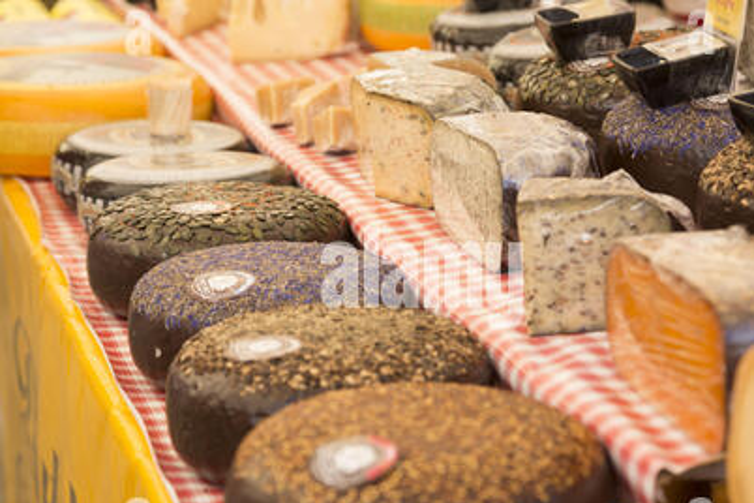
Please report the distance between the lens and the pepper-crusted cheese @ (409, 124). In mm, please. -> 1686 millimeters
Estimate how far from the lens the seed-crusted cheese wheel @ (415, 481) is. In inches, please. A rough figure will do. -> 44 inches
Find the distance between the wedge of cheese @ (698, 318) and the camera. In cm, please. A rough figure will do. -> 118 centimeters
